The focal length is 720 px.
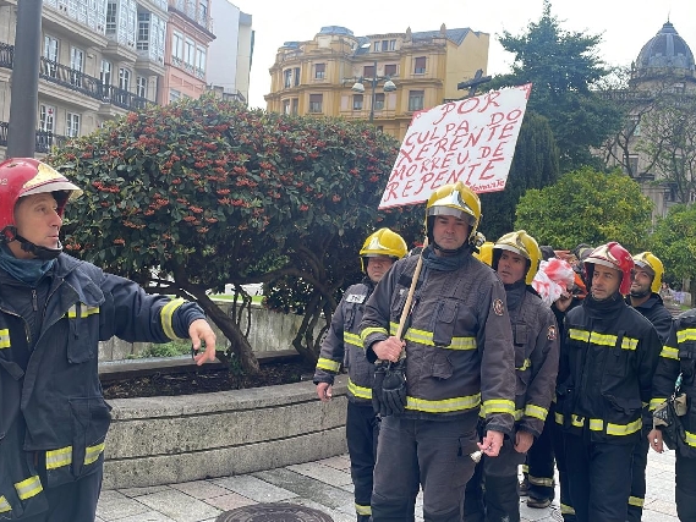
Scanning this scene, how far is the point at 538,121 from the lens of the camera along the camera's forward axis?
25.4m

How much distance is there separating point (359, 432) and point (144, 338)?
2267 millimetres

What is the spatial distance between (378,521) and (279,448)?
2240 millimetres

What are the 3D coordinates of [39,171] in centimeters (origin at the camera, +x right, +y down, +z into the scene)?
(-117, -34, 274)

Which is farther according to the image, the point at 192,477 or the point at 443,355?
the point at 192,477

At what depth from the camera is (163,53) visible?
44.0m

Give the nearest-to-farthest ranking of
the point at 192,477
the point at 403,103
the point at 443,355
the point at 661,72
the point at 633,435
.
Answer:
the point at 443,355 < the point at 633,435 < the point at 192,477 < the point at 661,72 < the point at 403,103

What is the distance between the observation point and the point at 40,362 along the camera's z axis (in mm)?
2646

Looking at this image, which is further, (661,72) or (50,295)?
(661,72)

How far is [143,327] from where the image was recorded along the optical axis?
295 cm

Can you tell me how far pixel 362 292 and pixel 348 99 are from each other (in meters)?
65.5

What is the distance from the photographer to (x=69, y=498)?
2791 mm

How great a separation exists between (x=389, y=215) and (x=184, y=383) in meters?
2.59

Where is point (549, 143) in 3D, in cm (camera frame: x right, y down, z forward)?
(697, -406, 2501)

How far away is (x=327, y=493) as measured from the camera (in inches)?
214

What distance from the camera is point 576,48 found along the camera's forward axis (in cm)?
3648

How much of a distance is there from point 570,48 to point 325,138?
33250 mm

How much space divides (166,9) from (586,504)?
4610 cm

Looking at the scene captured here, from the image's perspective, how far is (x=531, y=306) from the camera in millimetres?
4609

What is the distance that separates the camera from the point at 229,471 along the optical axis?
563 centimetres

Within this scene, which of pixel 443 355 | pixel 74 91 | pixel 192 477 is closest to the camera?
pixel 443 355

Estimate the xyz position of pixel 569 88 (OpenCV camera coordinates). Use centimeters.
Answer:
(1132, -882, 3704)

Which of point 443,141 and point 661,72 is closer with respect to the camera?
point 443,141
